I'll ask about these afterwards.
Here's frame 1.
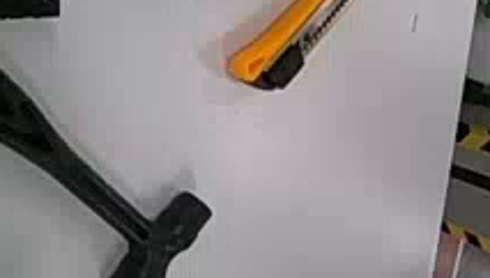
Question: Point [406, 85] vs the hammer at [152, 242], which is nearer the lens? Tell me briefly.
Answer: The hammer at [152, 242] is nearer.

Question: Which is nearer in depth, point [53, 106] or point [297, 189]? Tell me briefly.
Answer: Pretty sure it's point [53, 106].

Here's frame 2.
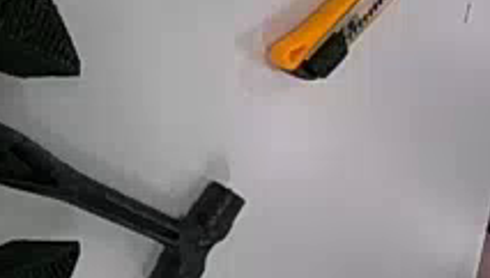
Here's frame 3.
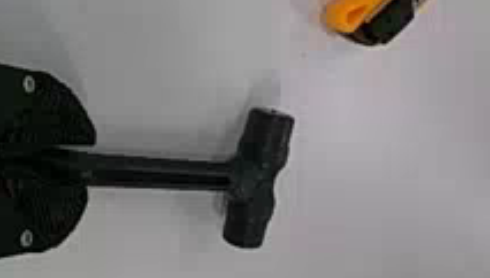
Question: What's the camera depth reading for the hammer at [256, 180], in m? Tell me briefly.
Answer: Estimated at 0.242 metres.

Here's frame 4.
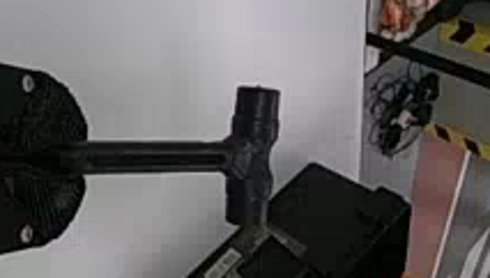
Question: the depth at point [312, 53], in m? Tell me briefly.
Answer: 0.581 metres.

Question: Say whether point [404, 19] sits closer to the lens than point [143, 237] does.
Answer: no

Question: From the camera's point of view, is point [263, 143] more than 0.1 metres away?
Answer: yes

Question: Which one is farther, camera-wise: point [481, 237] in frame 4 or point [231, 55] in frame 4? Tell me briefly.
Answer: Point [481, 237] in frame 4 is more distant.

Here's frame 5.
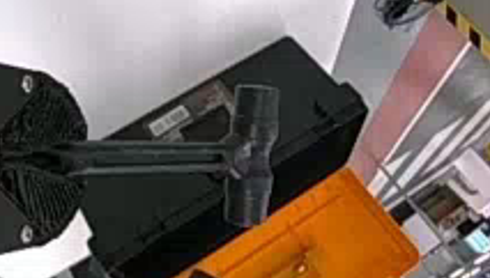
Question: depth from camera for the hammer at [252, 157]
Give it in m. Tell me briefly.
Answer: The hammer at [252, 157] sits about 0.233 metres away.

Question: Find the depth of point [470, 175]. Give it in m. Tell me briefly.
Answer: Its depth is about 8.926 metres.

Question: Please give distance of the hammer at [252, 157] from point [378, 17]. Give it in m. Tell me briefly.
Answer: I get 2.554 metres.

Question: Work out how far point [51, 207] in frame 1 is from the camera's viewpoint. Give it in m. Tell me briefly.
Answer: Roughly 0.232 metres from the viewpoint.

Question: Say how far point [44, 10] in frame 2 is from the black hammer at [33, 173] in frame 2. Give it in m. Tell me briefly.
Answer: Approximately 0.063 metres.

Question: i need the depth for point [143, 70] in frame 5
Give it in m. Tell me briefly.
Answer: Around 0.538 metres.

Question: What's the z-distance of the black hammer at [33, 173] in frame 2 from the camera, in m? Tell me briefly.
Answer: About 0.186 metres from the camera.

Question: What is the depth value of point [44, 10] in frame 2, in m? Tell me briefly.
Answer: Looks like 0.159 metres.

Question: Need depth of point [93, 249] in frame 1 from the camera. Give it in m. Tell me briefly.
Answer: It's 0.258 metres away.

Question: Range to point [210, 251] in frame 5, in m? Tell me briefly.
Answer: Around 0.680 metres.

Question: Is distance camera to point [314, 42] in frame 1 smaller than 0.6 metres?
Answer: yes

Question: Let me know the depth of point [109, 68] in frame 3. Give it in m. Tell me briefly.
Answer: That's 0.195 metres.

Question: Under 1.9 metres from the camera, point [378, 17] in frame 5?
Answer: no

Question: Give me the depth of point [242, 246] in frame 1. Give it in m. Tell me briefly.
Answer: Looks like 0.360 metres.

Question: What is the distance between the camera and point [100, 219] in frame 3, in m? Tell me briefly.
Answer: The depth is 0.220 metres.

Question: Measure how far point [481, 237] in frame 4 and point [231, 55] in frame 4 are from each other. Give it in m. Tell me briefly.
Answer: About 6.144 metres.

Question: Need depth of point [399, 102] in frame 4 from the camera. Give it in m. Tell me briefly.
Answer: That's 2.571 metres.

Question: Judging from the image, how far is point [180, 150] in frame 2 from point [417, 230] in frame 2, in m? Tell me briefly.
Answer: About 0.347 metres apart.

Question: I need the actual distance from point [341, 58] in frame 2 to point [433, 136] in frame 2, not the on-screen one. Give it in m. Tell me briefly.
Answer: Approximately 0.219 metres.

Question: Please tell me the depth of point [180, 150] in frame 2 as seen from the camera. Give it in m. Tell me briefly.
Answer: About 0.261 metres from the camera.

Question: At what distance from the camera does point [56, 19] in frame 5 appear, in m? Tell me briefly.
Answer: 0.418 metres, roughly.

